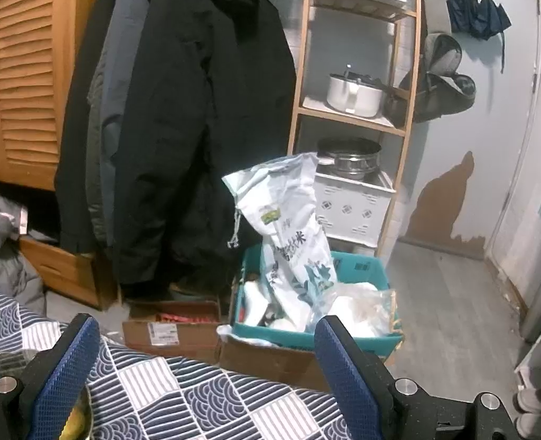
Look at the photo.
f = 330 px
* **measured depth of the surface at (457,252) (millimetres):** 1715
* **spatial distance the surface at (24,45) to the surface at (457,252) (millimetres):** 2175
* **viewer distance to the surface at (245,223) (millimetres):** 696
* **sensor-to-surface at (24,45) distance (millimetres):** 573
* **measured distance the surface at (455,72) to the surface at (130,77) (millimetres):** 813
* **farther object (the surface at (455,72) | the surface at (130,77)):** surface at (455,72)
